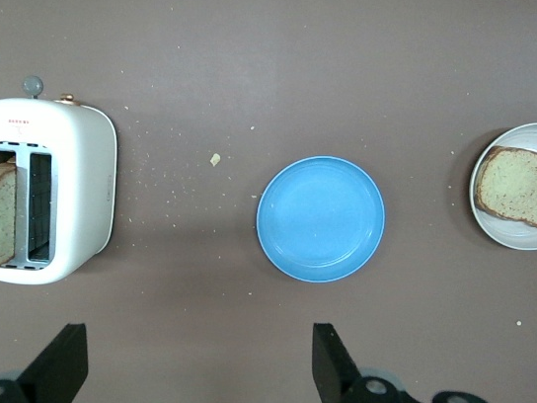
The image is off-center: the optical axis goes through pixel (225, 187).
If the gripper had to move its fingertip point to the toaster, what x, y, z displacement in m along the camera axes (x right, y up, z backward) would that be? (-0.178, 0.115, -0.271)
